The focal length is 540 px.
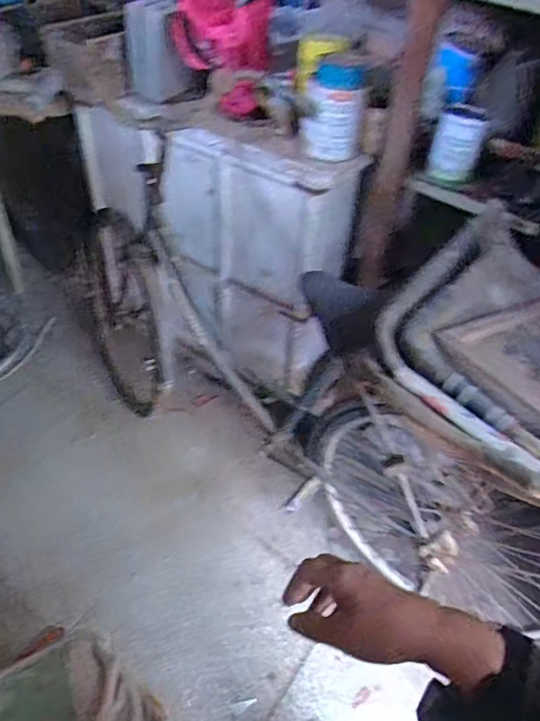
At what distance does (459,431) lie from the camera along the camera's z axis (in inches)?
28.23

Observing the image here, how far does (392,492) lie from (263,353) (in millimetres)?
576

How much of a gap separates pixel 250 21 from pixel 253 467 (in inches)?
43.47

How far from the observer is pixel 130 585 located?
1.452 m

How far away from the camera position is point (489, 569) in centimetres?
115.0

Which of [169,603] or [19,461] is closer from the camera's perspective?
[169,603]

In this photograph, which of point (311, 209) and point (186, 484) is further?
point (186, 484)

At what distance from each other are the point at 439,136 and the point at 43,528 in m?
1.394

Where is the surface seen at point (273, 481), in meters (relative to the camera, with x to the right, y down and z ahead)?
(0.010, 0.340, 1.530)

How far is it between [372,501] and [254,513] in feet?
1.210

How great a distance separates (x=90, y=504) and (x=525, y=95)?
1.519m

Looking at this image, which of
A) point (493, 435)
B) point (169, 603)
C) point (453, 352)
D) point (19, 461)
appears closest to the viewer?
point (493, 435)

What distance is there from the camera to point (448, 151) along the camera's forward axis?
117.6 cm

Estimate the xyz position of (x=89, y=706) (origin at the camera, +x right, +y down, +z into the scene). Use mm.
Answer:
(-293, 561, 883)

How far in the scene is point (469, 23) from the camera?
50.25 inches

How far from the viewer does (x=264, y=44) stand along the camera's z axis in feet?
3.965

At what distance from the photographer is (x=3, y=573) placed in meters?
1.386

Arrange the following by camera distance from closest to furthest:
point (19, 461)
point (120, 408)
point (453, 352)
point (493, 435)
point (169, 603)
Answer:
point (493, 435), point (453, 352), point (169, 603), point (19, 461), point (120, 408)

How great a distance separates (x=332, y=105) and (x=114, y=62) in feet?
1.962

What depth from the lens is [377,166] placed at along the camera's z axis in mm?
1298

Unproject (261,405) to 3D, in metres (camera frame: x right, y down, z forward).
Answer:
(-0.020, 0.114, 1.371)

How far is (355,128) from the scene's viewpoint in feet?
3.766
